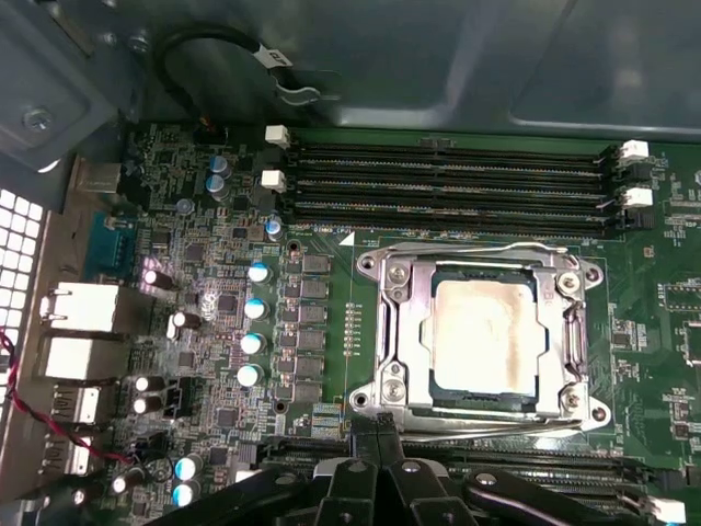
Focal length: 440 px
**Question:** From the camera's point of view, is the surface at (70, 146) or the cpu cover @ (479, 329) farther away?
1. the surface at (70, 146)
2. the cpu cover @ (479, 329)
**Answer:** 2. the cpu cover @ (479, 329)

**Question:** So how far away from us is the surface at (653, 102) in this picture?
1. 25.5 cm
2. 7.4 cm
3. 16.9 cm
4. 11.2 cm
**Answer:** 3. 16.9 cm

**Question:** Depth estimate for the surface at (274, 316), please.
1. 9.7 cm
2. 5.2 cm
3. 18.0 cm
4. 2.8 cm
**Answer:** 3. 18.0 cm

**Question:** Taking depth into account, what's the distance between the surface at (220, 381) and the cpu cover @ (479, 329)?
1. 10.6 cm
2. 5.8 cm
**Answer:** 1. 10.6 cm

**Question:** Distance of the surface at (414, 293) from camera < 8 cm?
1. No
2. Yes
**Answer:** 1. No

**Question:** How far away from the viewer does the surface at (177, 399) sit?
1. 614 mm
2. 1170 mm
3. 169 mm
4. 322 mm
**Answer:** 3. 169 mm

